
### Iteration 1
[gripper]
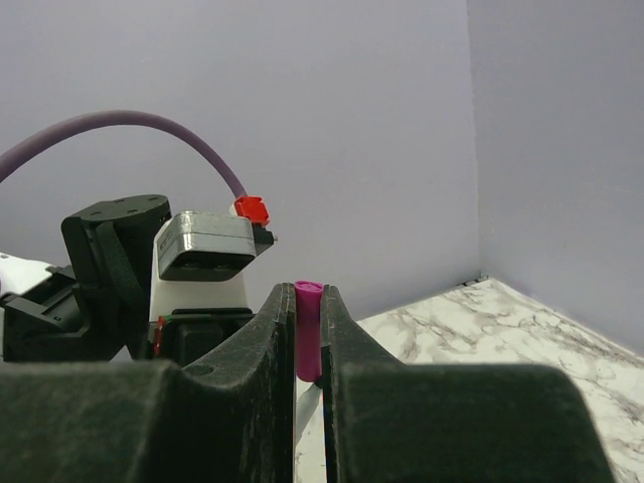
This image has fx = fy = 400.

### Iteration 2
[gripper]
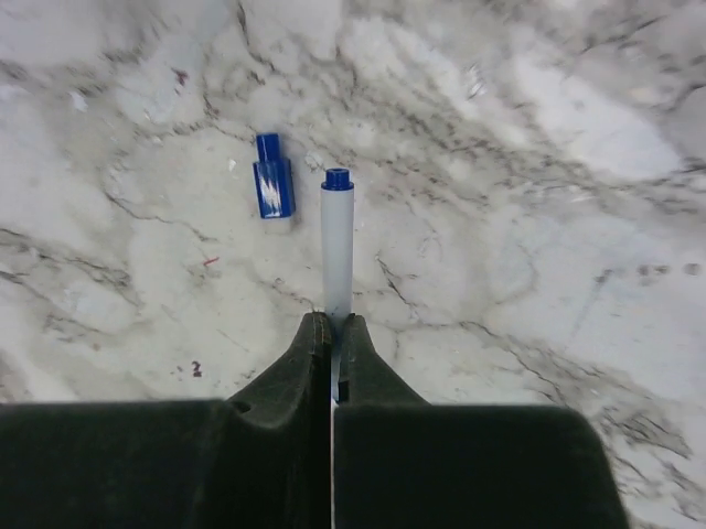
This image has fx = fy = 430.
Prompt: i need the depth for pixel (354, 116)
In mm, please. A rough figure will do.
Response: ~170 millimetres

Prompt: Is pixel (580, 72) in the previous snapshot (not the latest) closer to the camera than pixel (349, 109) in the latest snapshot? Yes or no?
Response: No

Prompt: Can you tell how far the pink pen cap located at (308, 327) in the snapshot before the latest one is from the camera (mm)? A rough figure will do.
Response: ~139 millimetres

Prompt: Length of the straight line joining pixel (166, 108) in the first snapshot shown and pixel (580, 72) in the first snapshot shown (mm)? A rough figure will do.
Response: ~599 millimetres

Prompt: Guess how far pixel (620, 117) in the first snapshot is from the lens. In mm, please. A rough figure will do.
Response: ~507 millimetres

